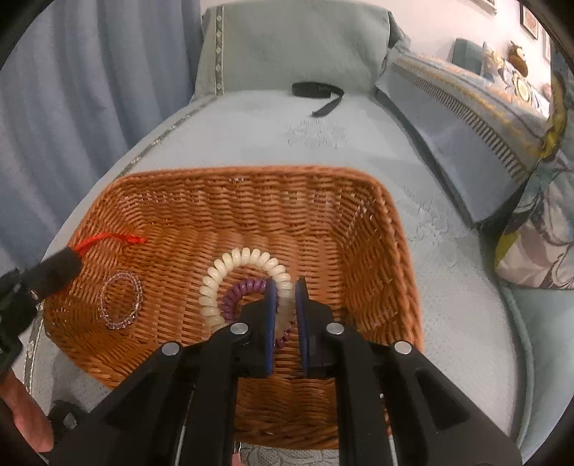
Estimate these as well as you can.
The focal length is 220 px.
Query: When you look at this photo, can you tell me which of the two, the black strap or the spot at pixel [137, 201], is positioned farther away from the camera that took it?
Result: the black strap
Query: Which is closest to the camera between the spot at pixel [380, 365] and the spot at pixel [425, 108]?
Result: the spot at pixel [380, 365]
Query: From the camera, how far is the wicker basket at [251, 183]?
Result: 18.8 cm
